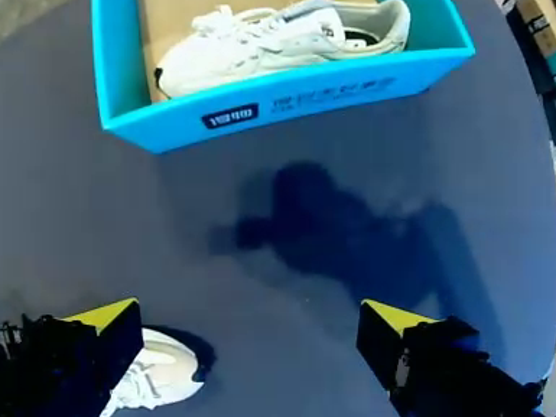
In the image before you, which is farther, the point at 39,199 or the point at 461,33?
the point at 39,199

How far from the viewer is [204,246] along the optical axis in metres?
0.364

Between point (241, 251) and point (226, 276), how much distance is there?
0.037 meters

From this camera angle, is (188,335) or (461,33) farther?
(188,335)

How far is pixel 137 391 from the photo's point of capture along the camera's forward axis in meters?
0.283

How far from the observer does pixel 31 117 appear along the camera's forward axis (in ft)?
1.119

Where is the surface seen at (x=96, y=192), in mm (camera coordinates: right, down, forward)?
(-241, -19, 353)

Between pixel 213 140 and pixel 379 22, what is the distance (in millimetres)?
252

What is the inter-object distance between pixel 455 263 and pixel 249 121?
348 millimetres

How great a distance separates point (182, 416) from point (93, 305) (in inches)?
8.50

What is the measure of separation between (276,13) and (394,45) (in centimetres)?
12.9

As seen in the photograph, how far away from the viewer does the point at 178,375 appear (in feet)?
0.986

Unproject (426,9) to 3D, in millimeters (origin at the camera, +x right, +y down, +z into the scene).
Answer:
(187, -236, 278)

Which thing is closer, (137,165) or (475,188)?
(137,165)

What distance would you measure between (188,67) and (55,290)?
36.7cm

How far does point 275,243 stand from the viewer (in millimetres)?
370

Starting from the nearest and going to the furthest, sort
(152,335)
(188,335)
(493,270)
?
(152,335)
(188,335)
(493,270)

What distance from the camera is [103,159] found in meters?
0.352

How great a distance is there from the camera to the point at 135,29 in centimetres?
32.3

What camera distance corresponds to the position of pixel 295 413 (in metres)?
0.378

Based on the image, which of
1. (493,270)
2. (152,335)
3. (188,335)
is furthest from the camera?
(493,270)

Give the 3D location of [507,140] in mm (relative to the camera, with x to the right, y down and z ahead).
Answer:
(386, -105, 391)

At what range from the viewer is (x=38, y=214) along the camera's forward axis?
34.6cm
